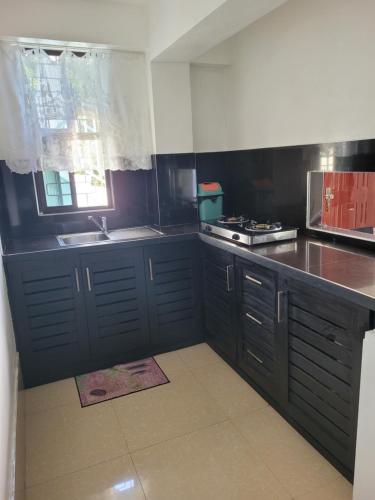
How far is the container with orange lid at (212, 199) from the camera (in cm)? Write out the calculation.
Endpoints: (210, 182), (210, 222)
Actual size ≈ 34.4 cm
Size in pixels = 222 - 182 = 40 px
Focal length ≈ 370 px
Depth = focal length × actual size / size in pixels = 370 × 34.4 / 40 = 318.2 cm
